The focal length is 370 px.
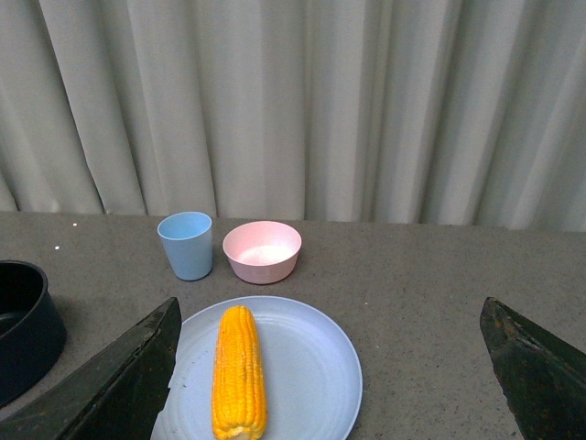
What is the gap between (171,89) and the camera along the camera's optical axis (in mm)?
581

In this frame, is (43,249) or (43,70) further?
(43,249)

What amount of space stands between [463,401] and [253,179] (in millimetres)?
474

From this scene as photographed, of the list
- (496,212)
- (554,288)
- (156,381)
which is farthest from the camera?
(496,212)

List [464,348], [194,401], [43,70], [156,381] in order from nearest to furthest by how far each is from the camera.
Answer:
[156,381]
[194,401]
[464,348]
[43,70]

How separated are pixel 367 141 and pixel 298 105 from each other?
0.454 ft

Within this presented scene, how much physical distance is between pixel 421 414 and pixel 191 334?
0.27 meters

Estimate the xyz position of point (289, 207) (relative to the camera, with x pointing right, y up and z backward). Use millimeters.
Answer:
(-7, 33, -704)

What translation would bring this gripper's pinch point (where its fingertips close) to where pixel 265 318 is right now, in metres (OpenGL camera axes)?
(-0.045, -0.098, -0.368)

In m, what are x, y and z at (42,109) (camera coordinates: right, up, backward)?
(-0.430, 0.197, -0.618)

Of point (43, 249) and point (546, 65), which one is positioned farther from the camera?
point (43, 249)

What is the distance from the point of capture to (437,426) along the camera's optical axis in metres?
0.36

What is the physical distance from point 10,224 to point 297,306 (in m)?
0.62

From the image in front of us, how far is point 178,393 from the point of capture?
379mm

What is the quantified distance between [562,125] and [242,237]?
54.3cm

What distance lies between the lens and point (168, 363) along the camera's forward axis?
9.1cm

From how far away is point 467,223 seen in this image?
0.70 meters

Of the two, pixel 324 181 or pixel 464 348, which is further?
pixel 324 181

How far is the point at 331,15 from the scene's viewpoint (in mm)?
539

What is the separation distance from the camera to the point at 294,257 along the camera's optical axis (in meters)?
0.54

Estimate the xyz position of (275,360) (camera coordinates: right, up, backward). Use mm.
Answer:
(-21, -157, -419)

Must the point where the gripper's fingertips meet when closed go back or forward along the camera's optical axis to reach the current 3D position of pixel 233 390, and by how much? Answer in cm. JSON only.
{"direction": "forward", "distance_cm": 23.6}

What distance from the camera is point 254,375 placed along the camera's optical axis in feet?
1.17

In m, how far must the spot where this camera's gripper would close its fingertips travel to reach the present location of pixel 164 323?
0.04

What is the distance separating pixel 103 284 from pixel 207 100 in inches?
13.40

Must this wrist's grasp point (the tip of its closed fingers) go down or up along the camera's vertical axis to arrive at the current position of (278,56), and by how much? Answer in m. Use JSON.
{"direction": "up", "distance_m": 0.281}

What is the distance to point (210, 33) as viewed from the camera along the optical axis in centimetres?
55.9
